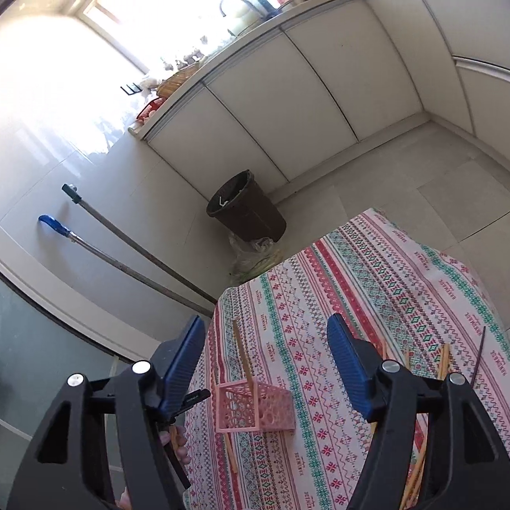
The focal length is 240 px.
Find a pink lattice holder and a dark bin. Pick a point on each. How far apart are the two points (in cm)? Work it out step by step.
Pink lattice holder: pixel (267, 409), depth ≈ 28.5 cm
Dark bin: pixel (250, 215), depth ≈ 97.4 cm
Gap in the image plane ≈ 39.1 cm
Depth gap = 97.4 − 28.5 = 68.9 cm
Total distance = √(gap in the image plane² + depth gap²) = √(39.1² + 68.9²) = 79.2 cm
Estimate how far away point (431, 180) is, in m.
0.72
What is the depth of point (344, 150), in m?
1.04
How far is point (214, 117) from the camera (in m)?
0.92
